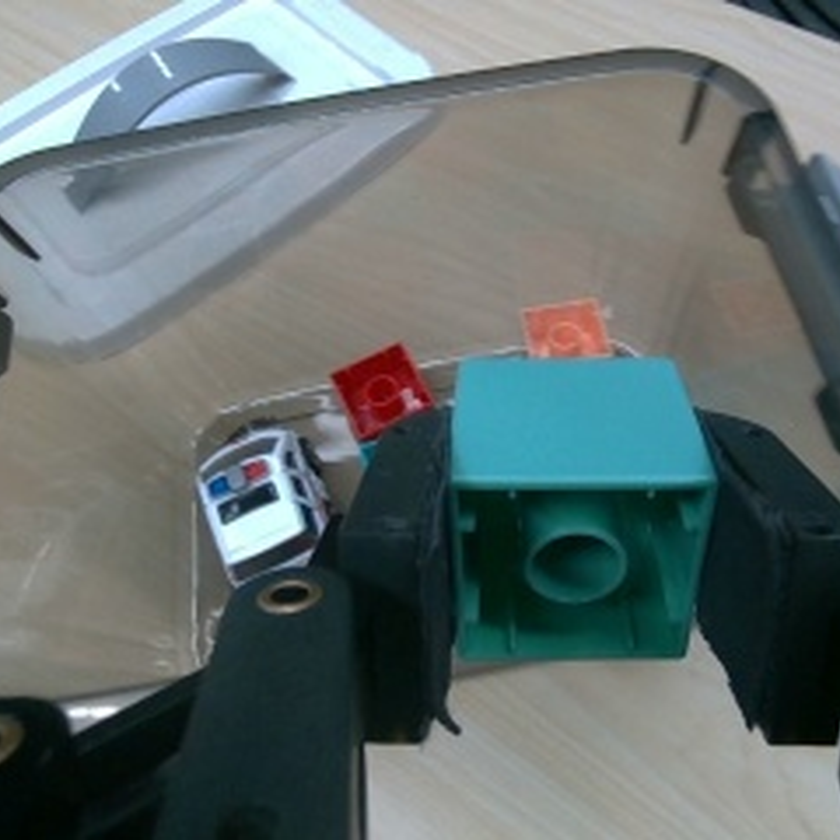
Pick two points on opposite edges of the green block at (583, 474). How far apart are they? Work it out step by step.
Physical size ≈ 4.5 cm
Edges: (581, 362), (587, 656)
Size in pixels = √((587 − 581)² + (656 − 362)²) = 294 px
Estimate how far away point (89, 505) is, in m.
0.29
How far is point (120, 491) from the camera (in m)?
0.30
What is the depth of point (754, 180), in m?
0.21
